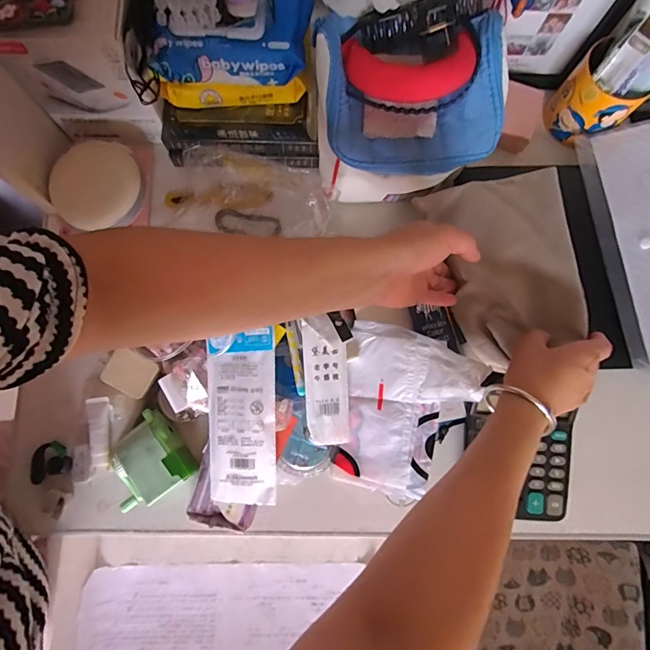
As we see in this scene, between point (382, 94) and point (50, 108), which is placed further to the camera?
point (50, 108)

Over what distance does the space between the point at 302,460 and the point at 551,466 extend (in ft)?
0.903

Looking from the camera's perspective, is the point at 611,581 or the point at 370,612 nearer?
the point at 370,612

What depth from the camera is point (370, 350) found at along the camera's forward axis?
0.470 m

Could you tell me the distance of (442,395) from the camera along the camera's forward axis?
0.430 meters

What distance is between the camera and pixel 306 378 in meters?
0.458

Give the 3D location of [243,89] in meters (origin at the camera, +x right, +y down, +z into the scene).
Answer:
(-0.092, -0.265, 0.462)

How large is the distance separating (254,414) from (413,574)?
22.2cm

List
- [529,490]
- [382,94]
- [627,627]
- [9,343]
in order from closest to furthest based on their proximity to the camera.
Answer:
[9,343] → [382,94] → [529,490] → [627,627]

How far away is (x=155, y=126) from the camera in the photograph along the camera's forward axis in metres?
0.505

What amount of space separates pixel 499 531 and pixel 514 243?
28.6cm

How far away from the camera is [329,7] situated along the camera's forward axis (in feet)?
1.349

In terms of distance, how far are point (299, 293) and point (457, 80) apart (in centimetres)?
26.6

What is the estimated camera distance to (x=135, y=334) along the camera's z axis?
11.39 inches

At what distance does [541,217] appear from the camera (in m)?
0.440

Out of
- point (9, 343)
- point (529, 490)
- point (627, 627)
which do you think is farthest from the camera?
point (627, 627)

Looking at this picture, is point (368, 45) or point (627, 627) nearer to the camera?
point (368, 45)

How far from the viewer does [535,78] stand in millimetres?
555

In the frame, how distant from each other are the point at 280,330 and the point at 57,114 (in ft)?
1.217

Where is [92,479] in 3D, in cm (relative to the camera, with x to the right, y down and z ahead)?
(-26.3, 17.4, 46.1)

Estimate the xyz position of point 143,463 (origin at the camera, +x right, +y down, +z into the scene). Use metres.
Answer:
(-0.188, 0.144, 0.425)

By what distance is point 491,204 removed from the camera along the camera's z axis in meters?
0.456

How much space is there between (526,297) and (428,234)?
0.524ft
